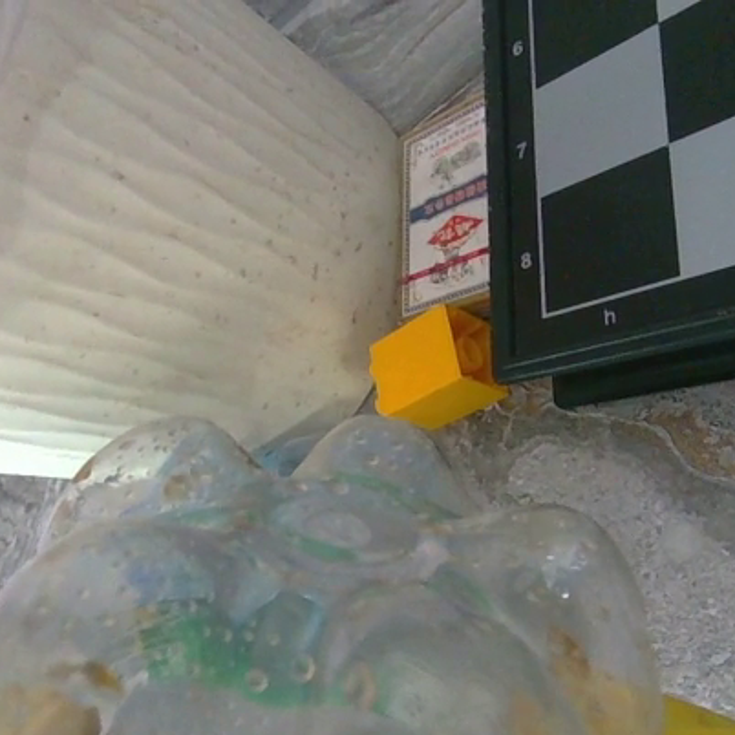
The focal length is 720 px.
Coming at the yellow cube at x=432, y=364 from the side nearest the gripper: is that from the right or left in the image?
=> Left.
Which of the image's two halves, right or left, should you print if you want the part of the chessboard at x=684, y=156 out of the print?
=> Left.
Which direction, right or left, do you sweep the yellow cube at x=432, y=364 to get it farther from the gripper, as the camera sees it?
=> Right.
